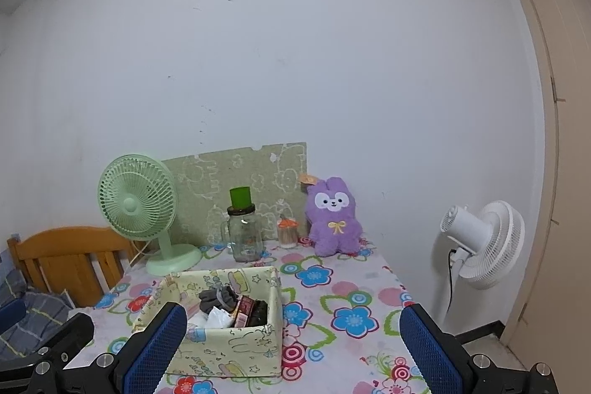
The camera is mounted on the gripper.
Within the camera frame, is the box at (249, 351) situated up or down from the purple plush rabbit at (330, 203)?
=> down
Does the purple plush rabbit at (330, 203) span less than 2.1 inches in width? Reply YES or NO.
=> NO
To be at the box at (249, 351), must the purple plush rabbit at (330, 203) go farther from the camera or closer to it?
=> closer
